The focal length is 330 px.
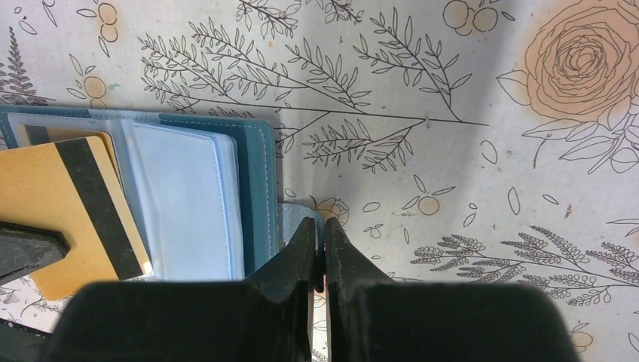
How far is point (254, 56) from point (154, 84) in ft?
0.175

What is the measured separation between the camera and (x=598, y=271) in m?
0.140

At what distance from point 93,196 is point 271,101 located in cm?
10.6

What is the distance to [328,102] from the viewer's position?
14.0 cm

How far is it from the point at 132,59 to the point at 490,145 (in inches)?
6.51

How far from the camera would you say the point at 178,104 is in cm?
15.5

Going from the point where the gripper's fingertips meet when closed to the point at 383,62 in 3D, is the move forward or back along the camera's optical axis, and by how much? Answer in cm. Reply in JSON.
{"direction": "back", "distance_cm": 2.0}

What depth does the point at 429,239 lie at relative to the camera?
15.3cm

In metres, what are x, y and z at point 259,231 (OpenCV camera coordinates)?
(-0.030, 0.022, 0.154)

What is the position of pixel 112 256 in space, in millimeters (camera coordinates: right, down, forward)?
(-116, 40, 178)

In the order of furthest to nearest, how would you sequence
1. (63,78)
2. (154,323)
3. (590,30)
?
(63,78), (590,30), (154,323)

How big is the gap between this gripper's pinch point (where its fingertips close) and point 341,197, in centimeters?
1.6

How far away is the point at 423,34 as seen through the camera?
0.402 ft

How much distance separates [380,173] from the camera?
0.146 metres

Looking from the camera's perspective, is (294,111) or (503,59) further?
(294,111)

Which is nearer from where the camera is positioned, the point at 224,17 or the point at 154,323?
the point at 154,323

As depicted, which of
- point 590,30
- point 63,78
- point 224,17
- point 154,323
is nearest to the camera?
point 154,323

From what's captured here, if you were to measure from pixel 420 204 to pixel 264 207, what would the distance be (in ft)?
0.234

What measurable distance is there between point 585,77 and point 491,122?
3.4cm

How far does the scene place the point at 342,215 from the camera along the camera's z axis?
15.8 cm

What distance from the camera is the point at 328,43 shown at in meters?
0.131

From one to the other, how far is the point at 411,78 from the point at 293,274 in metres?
0.090

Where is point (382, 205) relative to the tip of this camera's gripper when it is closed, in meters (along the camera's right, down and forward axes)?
(0.029, -0.009, 0.002)

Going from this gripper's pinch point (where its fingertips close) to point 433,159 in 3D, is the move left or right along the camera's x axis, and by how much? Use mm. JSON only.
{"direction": "right", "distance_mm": 48}

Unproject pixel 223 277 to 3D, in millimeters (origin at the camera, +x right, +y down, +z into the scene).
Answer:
(-50, 47, 165)

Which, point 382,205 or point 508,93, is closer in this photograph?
point 508,93

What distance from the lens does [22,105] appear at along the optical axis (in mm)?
174
